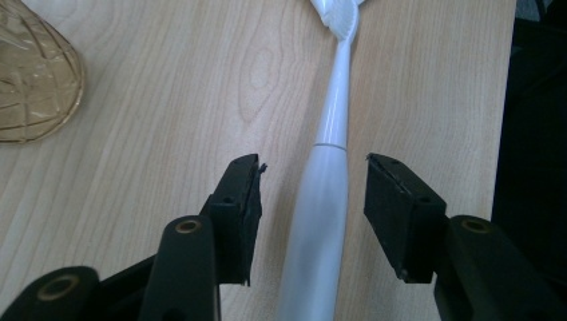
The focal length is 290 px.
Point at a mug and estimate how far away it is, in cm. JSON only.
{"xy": [34, 80], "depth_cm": 13.4}
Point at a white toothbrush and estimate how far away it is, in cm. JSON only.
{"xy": [325, 174], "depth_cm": 12.8}
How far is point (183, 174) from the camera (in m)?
0.152
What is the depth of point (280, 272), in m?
0.142
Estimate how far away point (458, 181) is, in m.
0.146
